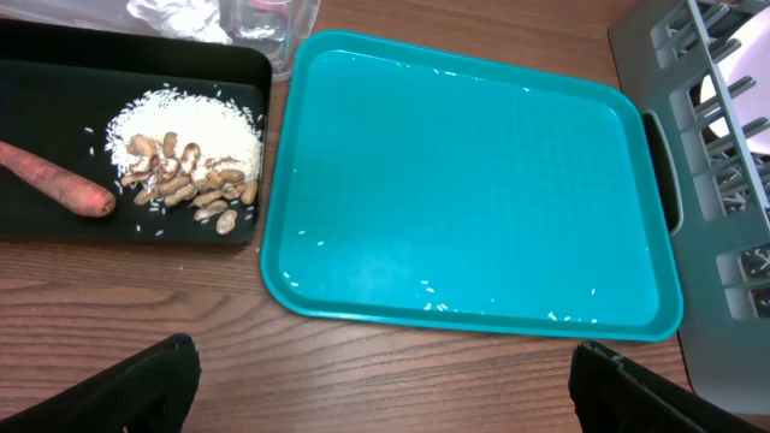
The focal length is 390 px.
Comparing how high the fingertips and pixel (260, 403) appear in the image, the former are higher.
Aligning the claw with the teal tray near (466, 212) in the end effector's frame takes 3.1 inches right and 3.8 inches down.
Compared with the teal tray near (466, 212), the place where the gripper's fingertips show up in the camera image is lower.
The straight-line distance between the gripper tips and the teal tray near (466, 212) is 12.2 inches.
